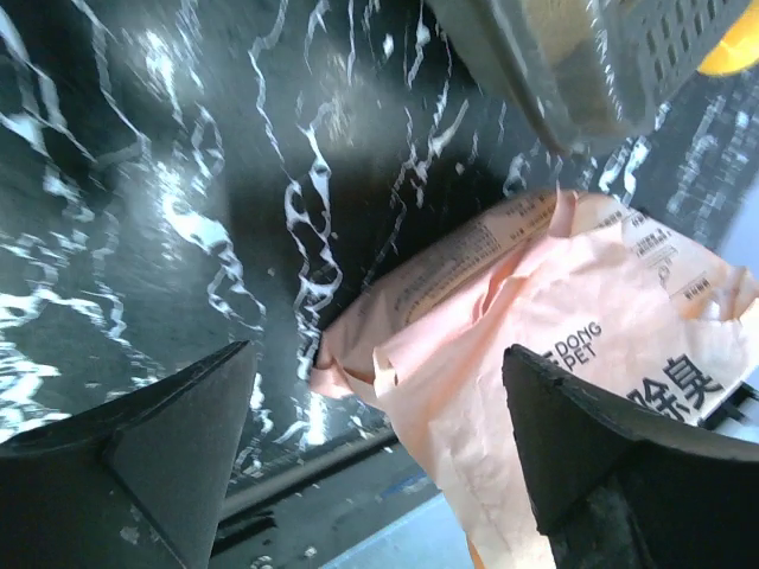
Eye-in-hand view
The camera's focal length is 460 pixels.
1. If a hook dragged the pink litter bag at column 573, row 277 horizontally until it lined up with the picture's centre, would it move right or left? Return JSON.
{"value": "left"}
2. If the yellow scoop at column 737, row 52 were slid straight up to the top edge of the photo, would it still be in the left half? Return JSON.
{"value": "no"}
